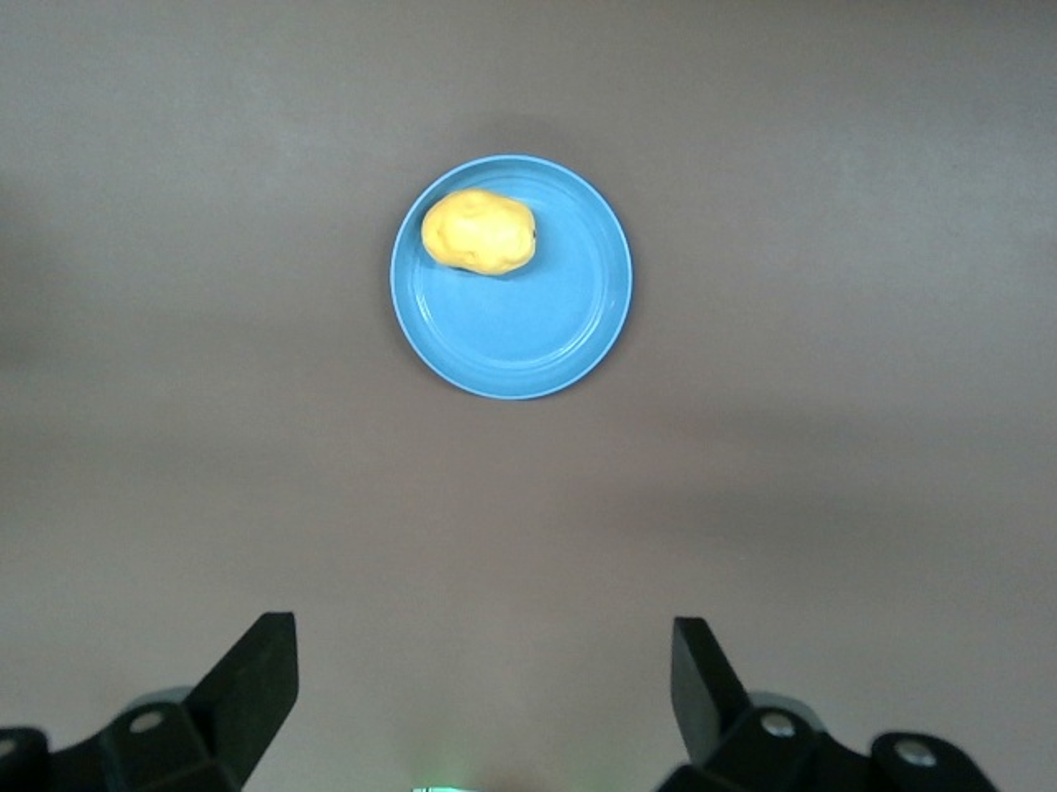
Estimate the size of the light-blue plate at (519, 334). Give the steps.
Real size ≈ 20.0 cm
Edges: (511, 155), (511, 398)
Size in pixels = 398 - 155 = 243 px
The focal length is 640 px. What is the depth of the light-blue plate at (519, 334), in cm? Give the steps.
Distance = focal length × real size / size in pixels = 640 × 20.0 / 243 = 52.7 cm
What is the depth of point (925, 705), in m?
0.630
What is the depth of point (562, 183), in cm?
52.4
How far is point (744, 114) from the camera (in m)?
0.521
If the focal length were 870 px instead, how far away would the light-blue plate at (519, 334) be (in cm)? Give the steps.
Distance = focal length × real size / size in pixels = 870 × 20.0 / 243 = 71.6 cm
